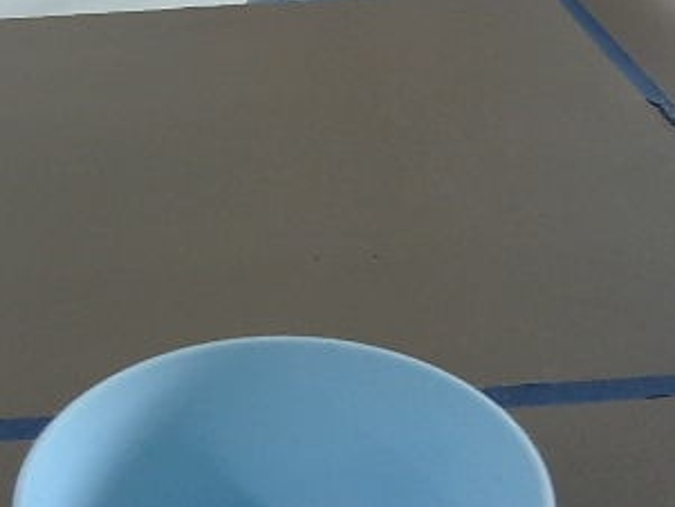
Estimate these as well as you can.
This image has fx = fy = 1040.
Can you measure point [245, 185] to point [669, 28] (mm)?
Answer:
279mm
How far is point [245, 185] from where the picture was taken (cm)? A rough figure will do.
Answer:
43cm
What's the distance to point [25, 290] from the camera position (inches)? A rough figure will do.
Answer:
14in
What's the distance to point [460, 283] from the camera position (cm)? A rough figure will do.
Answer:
36cm
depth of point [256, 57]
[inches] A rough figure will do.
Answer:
22in
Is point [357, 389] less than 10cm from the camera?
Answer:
No
